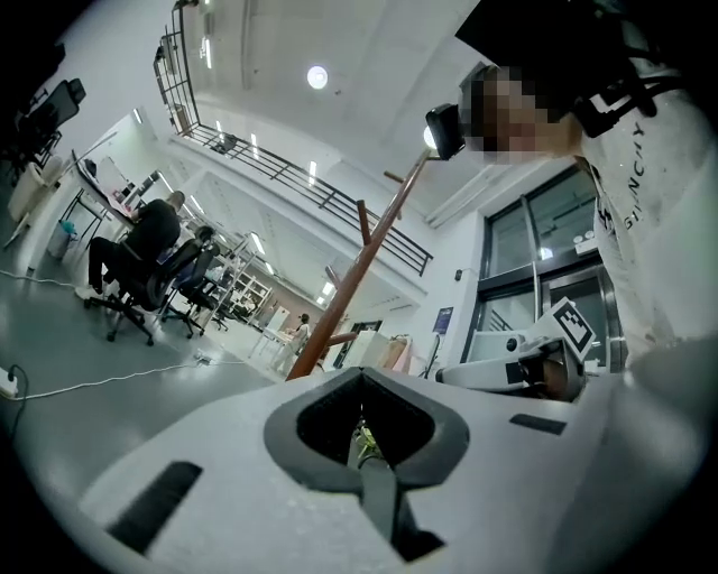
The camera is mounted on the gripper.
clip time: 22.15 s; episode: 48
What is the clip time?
22.15 s
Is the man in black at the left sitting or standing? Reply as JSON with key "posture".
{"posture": "sitting"}
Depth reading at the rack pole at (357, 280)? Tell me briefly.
About 0.33 meters from the camera.
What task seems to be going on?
Someone seems to be using a gripper device near a brown wooden stand with pegs.
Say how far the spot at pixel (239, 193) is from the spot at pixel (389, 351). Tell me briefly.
About 4.04 meters, straight-line.
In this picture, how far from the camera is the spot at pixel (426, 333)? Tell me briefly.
Depth: 2.54 meters.
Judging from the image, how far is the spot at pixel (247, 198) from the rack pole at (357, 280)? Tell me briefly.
That's roughly 3.79 meters.
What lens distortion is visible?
Fisheye, with dark rounded corners
